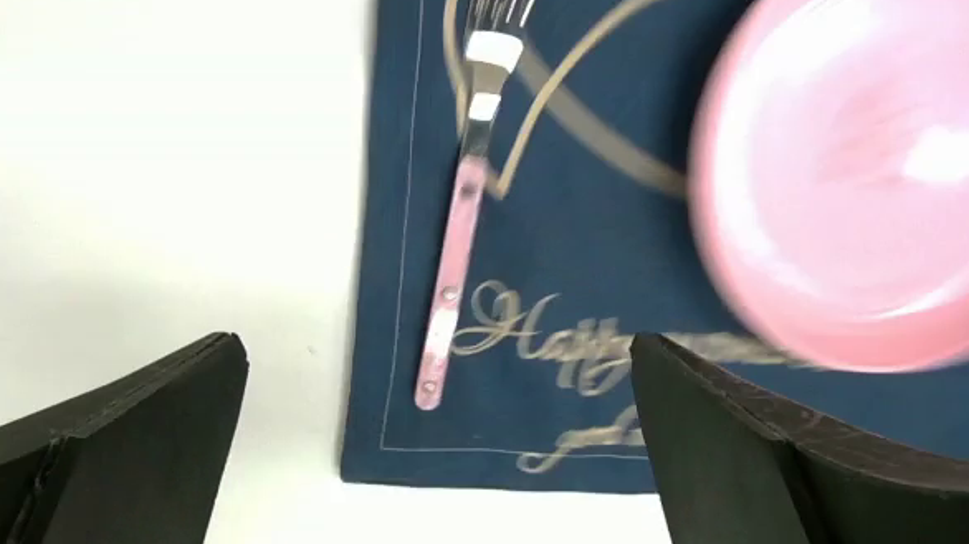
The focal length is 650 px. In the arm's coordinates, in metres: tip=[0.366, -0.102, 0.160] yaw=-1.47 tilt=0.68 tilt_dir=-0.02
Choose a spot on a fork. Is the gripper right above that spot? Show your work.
Fork: pixel (465, 224)
Where the gripper would land: (417, 244)
Error right in the picture ≈ 0.021 m
Error up in the picture ≈ 0.009 m
Picture right, in the arm's axes = (cos(yaw), sin(yaw)) = (cos(-1.47), sin(-1.47)) = (0.101, -0.995)
Picture up, in the arm's axes = (-sin(yaw), cos(yaw)) = (0.995, 0.101)
Move = error right × picture right + error up × picture up = 0.021 × (0.101, -0.995) + 0.009 × (0.995, 0.101) = (0.011, -0.020) m
Goal = tip + move = (0.366, -0.102) + (0.011, -0.020) = (0.377, -0.122) m
Distance to move = √(0.011² + (-0.020)²) = 0.023 m
Lined up (within 0.02 m)? 0.023 ≥ 0.02, so no
